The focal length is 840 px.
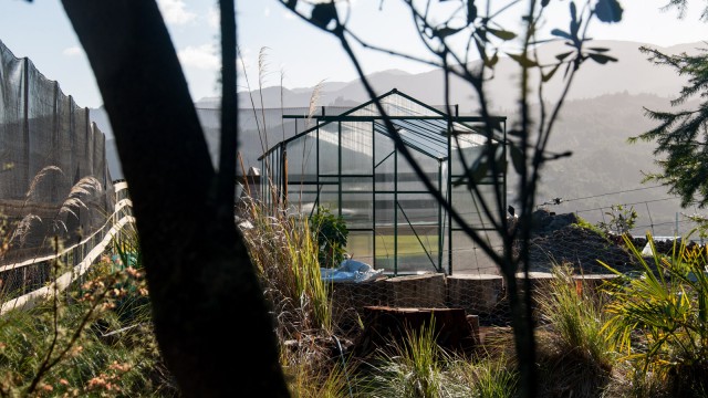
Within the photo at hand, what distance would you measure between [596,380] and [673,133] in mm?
8350

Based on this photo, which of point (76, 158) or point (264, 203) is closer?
point (264, 203)

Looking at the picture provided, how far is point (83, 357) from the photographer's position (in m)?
3.55

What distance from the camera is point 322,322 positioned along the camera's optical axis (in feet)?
17.5

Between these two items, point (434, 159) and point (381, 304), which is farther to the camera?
point (434, 159)

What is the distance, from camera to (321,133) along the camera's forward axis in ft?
43.6

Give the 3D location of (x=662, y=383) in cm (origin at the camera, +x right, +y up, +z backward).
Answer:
(167, -100, -454)

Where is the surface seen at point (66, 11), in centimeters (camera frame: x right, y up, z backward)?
(-37, 24, -108)

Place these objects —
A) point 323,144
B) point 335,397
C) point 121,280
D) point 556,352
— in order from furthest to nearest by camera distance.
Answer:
point 323,144
point 556,352
point 335,397
point 121,280

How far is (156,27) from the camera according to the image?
3.43 feet

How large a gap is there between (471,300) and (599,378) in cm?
312

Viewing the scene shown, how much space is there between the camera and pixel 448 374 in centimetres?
460

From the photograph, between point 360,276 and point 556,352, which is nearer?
point 556,352

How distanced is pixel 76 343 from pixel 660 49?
12.9 meters

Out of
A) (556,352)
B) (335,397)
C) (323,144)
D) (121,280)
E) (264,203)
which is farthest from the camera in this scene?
(323,144)

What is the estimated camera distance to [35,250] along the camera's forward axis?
6.08 meters

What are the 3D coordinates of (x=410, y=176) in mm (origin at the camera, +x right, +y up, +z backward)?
(957, 381, -14070)

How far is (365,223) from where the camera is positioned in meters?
13.4

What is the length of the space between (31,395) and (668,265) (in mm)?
3747

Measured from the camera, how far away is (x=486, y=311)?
25.6 feet

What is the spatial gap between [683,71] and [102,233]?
27.1 ft

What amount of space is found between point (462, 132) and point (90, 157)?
9322mm

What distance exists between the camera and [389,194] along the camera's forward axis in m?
13.8
